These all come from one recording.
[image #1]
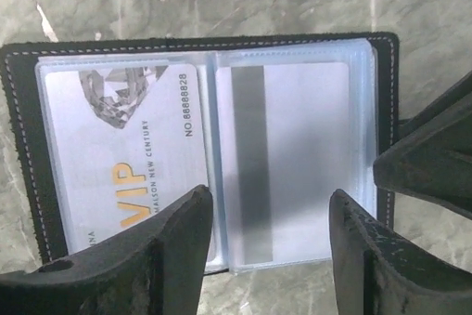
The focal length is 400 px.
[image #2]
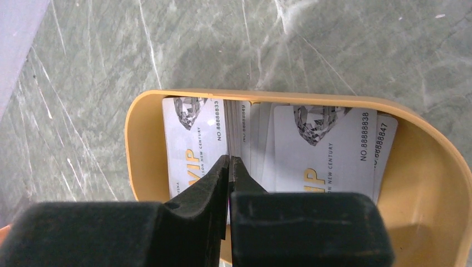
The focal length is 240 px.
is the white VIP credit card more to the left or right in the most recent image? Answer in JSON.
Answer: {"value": "right"}
